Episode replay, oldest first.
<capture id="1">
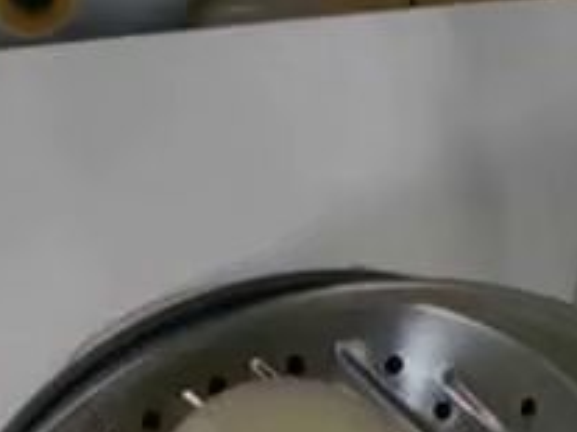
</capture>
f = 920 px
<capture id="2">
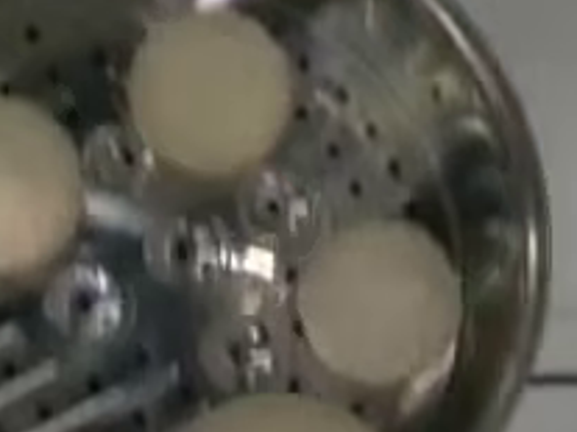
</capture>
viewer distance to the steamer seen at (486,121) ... 16.1 inches
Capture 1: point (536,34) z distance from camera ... 19.7 inches
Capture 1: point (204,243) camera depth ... 17.6 inches
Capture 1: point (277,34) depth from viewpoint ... 18.3 inches
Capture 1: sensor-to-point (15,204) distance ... 16.8 inches
